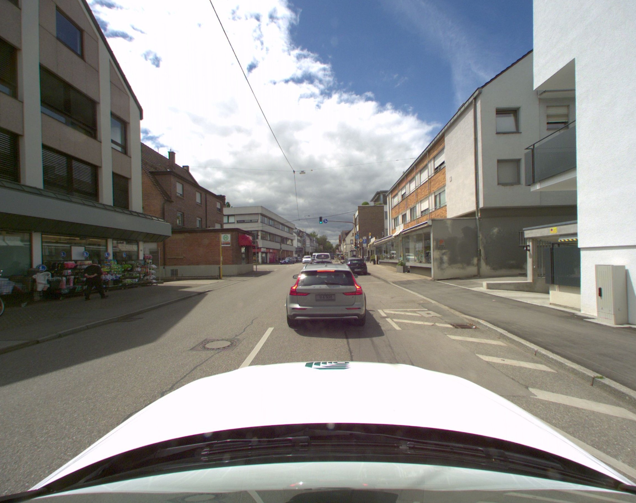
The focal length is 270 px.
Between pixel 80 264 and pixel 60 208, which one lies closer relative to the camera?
pixel 60 208

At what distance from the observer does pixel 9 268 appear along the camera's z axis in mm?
9450

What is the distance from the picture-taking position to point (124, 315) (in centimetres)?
832

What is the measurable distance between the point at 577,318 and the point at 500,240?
10.2 m

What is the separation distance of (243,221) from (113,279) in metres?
50.4

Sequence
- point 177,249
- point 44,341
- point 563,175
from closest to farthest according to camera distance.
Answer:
point 44,341 → point 563,175 → point 177,249

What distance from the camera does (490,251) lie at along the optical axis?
14872 mm

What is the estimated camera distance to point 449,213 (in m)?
18.6

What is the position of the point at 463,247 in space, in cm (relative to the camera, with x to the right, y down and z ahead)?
(817, -23, 1495)

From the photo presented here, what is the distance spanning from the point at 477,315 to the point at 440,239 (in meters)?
9.06

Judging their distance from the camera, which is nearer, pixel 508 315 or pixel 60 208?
pixel 508 315

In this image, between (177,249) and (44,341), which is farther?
(177,249)

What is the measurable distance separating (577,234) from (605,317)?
1997 millimetres

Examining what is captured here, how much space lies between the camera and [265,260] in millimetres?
63676

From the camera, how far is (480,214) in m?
15.0

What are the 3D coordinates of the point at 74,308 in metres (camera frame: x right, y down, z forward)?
(-8.05, 1.88, 9.10)

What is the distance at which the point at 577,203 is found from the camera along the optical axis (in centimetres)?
643

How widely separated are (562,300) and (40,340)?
12728 millimetres

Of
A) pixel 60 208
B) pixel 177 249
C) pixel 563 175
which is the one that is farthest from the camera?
pixel 177 249

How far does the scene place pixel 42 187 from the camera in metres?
10.6

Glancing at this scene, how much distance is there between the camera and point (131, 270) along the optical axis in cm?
1469

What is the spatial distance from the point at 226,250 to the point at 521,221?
72.3 ft

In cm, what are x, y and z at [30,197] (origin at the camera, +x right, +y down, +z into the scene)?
(-951, -175, 923)
